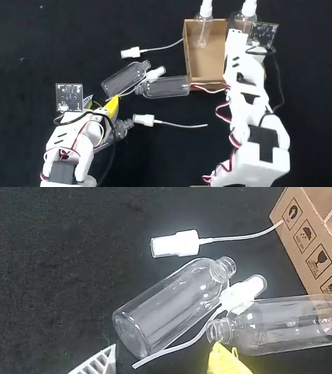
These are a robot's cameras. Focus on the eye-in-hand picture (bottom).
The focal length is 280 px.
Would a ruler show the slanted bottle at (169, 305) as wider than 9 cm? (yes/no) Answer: No
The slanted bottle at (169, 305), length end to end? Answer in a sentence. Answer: The true length of the slanted bottle at (169, 305), not its pixel size, is 11.1 cm.
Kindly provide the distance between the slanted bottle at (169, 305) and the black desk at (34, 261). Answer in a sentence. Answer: The distance of the slanted bottle at (169, 305) from the black desk at (34, 261) is about 12.8 cm.
